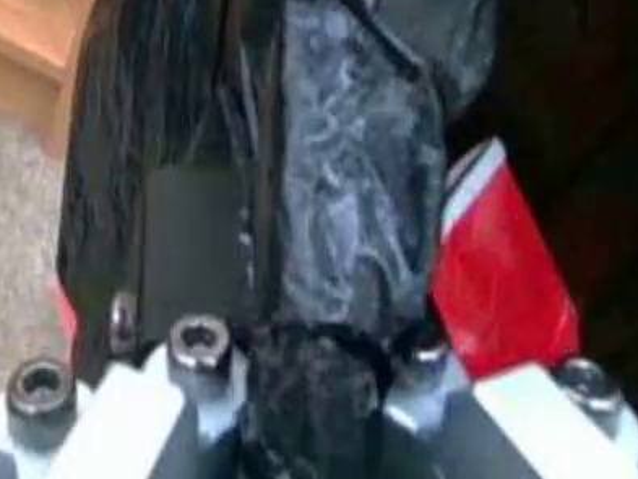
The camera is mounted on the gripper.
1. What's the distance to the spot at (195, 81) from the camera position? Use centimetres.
12.8 centimetres
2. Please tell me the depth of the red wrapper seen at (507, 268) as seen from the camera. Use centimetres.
28.5 centimetres
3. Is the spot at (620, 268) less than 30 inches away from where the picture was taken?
yes
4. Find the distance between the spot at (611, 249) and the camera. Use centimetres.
29.0 centimetres
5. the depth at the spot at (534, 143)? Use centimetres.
28.7 centimetres
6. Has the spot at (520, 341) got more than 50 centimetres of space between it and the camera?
no
